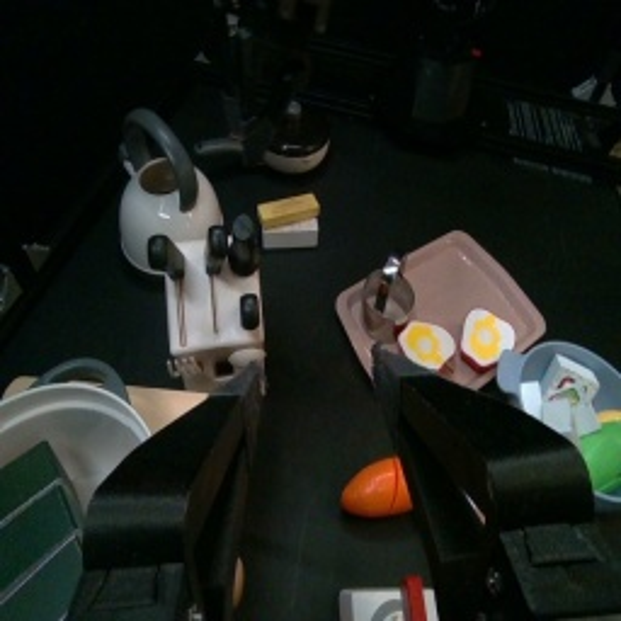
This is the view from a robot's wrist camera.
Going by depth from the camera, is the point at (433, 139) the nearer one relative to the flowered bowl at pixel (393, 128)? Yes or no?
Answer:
There isn't a flowered bowl in this view.
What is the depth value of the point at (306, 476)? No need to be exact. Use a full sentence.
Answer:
The estimated depth of the point at (306, 476) from the camera is 35cm.
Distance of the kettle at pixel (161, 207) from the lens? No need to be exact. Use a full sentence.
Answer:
Looking through the camera, the kettle at pixel (161, 207) is about 43cm away.
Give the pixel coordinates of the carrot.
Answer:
(374, 488)
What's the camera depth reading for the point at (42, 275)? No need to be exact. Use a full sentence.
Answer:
The distance from the camera to the point at (42, 275) is 43cm.
